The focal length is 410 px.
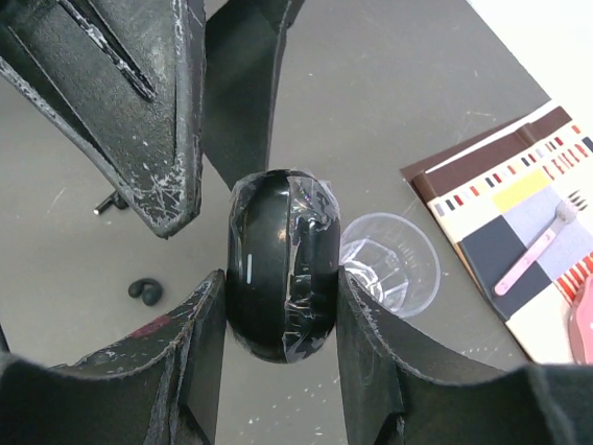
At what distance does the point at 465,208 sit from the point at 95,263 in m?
0.383

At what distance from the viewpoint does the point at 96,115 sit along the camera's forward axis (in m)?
0.104

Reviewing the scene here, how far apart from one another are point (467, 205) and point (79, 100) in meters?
0.438

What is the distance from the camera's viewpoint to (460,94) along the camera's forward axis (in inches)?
21.33

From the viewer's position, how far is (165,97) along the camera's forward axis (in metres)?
0.101

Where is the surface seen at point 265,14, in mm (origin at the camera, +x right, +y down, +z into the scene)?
(-13, -89, 175)

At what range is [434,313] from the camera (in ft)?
1.311

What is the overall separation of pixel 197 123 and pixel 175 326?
51mm

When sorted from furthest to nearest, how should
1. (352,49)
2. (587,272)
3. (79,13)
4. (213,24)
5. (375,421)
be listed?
(352,49)
(587,272)
(213,24)
(79,13)
(375,421)

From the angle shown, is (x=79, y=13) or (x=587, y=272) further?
(x=587, y=272)

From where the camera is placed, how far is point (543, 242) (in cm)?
45.7

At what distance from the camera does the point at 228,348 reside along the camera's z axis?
0.082 m

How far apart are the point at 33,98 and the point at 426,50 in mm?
561

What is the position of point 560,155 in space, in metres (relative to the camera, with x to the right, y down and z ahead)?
(0.344, -0.088, 0.531)

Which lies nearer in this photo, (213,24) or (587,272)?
(213,24)

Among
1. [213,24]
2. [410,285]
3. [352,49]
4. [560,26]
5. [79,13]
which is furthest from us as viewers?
[560,26]

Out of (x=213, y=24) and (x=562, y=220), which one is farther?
(x=562, y=220)

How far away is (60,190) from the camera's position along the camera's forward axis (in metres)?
0.363

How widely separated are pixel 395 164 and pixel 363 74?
13.2 cm

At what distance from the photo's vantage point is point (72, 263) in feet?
1.115

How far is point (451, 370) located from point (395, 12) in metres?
0.616

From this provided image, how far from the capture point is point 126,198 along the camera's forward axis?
11.0 centimetres

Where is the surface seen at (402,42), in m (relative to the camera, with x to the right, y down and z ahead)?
(0.144, -0.245, 0.557)
